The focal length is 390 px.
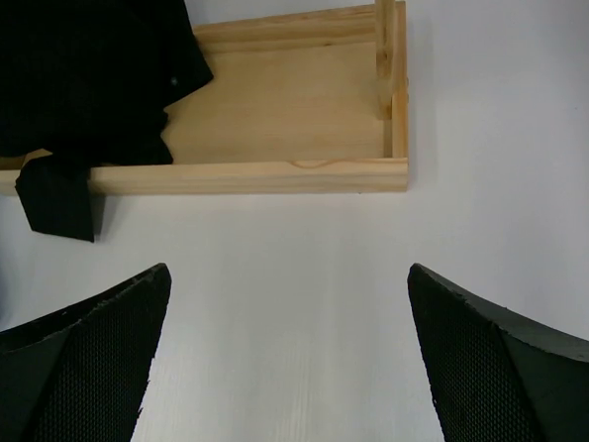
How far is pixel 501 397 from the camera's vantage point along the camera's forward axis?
8.3 centimetres

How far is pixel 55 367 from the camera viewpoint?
7.8 cm

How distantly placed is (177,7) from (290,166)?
0.995ft

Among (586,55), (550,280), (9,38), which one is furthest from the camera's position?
(586,55)

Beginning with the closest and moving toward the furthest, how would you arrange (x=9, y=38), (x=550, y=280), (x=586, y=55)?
(x=9, y=38)
(x=550, y=280)
(x=586, y=55)

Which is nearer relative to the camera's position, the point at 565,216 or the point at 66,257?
the point at 565,216

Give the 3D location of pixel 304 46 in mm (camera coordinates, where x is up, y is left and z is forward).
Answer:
(244, -14, 536)

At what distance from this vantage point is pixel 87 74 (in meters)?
0.40

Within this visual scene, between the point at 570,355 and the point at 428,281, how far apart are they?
0.196 ft

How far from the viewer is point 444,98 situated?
0.47 metres

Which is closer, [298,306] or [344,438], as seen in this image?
[344,438]

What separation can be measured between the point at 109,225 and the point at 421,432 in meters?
0.44

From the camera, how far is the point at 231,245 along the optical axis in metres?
0.46

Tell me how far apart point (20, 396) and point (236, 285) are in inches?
14.91

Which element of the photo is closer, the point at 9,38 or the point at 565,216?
the point at 9,38

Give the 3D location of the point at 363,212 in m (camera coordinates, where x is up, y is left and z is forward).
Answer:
(0.010, -0.079, 0.442)

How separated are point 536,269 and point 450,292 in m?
0.34

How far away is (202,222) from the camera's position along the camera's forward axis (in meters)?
0.48

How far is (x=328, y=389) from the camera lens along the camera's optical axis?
385 mm

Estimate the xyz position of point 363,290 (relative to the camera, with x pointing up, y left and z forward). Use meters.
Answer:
(-0.074, -0.073, 0.411)

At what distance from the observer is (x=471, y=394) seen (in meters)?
0.10

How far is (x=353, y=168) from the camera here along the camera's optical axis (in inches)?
16.08

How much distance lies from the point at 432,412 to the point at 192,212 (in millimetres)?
345
